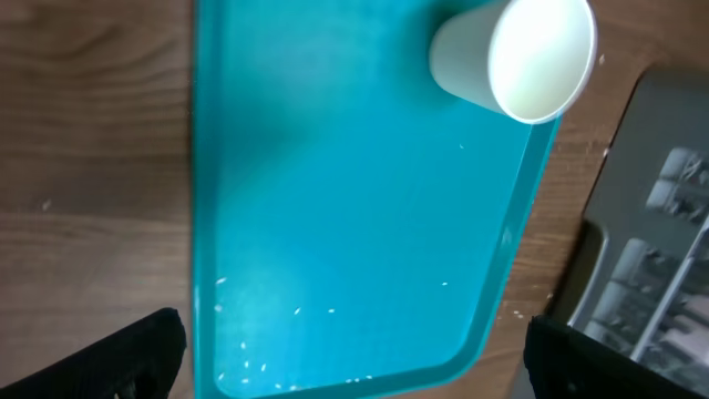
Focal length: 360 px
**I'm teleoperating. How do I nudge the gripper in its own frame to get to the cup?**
right by 9.2 centimeters, up by 5.9 centimeters and forward by 15.4 centimeters

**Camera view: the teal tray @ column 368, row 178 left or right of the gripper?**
right

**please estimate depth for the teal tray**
29.4 centimeters

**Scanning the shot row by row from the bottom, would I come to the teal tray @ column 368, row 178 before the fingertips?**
no

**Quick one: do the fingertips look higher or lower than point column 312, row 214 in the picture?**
lower

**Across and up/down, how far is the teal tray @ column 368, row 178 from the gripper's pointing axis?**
right by 1.1 centimeters and down by 4.2 centimeters

